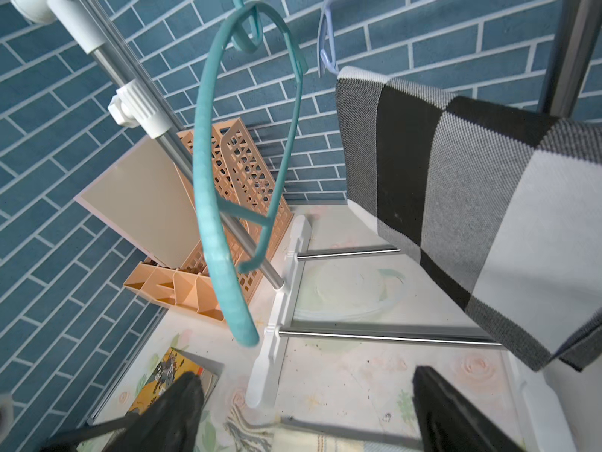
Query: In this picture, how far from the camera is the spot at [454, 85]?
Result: about 42.1 centimeters
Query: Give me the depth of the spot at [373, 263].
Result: about 52.8 centimeters
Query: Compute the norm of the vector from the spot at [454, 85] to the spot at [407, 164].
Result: about 26.3 centimeters
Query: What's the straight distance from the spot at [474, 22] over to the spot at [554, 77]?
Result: about 23.1 centimeters
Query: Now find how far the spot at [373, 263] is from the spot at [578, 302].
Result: about 35.6 centimeters
